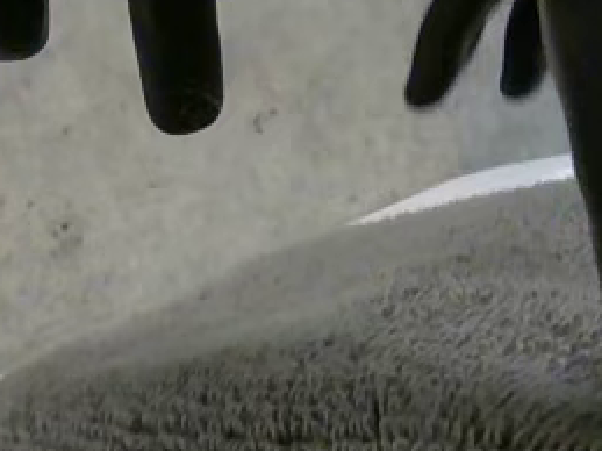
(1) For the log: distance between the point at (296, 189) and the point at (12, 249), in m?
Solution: 0.265 m.
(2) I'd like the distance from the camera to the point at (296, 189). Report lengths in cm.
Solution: 77.8 cm.
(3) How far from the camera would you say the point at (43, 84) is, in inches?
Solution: 24.7 in.
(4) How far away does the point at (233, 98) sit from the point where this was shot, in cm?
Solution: 74.1 cm.
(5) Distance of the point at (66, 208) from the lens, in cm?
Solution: 62.8 cm.
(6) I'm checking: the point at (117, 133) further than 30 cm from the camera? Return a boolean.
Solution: True
